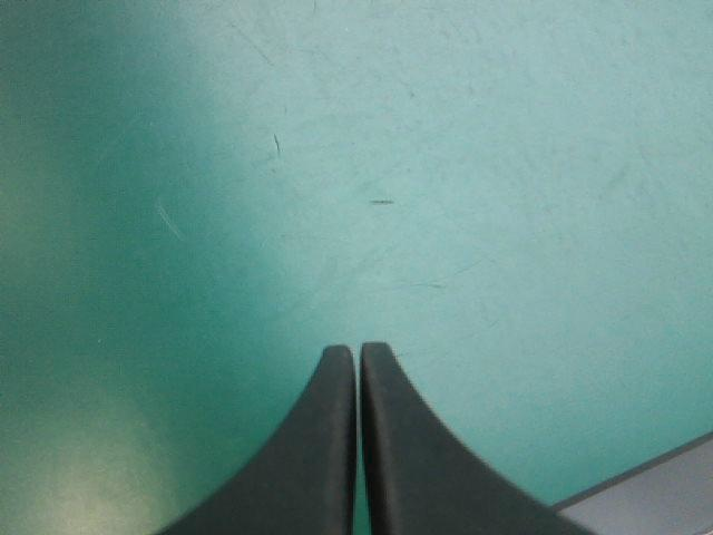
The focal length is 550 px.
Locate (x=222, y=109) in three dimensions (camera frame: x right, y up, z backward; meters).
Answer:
(-0.056, 0.056, -0.237)

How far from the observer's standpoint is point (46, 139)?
230mm

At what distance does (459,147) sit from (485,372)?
0.094 meters

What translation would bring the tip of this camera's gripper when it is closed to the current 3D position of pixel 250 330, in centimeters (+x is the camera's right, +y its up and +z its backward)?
(-4.1, -0.4, -9.4)

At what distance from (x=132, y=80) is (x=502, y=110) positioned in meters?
0.161

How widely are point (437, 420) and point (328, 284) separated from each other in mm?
138

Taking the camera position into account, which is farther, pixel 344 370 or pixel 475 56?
pixel 475 56

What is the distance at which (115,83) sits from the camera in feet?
0.781

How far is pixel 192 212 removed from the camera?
0.225 meters

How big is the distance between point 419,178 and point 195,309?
0.105 metres

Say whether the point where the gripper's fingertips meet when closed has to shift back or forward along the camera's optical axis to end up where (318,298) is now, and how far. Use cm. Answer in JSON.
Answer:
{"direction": "forward", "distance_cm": 9.9}

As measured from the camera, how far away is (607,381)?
0.216 m

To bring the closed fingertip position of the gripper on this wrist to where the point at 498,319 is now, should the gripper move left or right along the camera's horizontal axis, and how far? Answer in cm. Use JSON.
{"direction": "right", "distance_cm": 5.6}

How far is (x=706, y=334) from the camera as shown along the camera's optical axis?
223mm

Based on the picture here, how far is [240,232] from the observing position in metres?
0.224

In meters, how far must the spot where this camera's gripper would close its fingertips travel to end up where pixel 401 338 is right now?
0.098

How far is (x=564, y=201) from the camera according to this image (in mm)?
233

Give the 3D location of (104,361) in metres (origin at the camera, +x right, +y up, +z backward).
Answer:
(-0.093, -0.046, -0.209)

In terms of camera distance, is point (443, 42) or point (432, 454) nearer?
point (432, 454)

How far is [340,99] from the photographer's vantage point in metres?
0.241

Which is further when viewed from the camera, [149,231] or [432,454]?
[149,231]

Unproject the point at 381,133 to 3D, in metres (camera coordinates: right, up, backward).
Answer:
(0.013, 0.046, -0.237)

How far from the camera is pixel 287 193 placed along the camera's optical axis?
0.228 metres

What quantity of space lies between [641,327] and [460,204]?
0.086 meters

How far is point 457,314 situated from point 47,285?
160 millimetres
